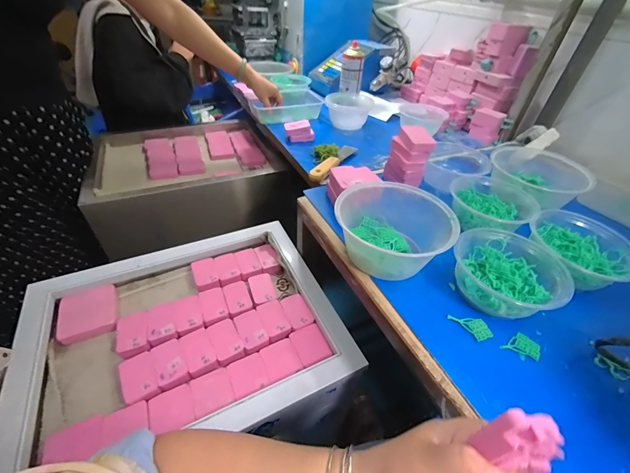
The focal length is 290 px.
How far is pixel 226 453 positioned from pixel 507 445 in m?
0.21

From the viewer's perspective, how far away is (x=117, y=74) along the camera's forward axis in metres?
0.92

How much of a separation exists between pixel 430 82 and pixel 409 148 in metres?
0.59

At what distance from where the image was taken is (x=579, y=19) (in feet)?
2.06

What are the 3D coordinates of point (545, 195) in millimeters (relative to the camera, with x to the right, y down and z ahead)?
(423, -75, 539)

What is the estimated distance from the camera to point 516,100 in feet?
2.47

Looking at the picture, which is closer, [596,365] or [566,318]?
[596,365]

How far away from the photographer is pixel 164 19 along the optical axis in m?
0.68

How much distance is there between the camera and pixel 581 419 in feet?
0.96

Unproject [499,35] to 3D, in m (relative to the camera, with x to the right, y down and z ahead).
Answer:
(0.473, -0.517, 0.753)

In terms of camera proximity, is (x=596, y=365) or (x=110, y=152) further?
(x=110, y=152)

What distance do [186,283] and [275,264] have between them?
190mm

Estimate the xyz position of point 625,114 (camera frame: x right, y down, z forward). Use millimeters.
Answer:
(668, -262, 630)

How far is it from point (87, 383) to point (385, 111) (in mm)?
943

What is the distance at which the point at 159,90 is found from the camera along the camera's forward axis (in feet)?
3.26

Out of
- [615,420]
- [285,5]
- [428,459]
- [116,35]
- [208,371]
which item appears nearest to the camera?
[428,459]

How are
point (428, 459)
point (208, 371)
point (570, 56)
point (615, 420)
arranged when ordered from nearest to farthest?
point (428, 459)
point (615, 420)
point (208, 371)
point (570, 56)

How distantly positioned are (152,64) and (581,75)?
3.912 ft

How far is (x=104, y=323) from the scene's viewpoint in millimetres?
533

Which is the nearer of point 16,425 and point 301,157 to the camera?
point 16,425

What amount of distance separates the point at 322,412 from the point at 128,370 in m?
0.34

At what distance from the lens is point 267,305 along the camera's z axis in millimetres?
575

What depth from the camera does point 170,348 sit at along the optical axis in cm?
49.6
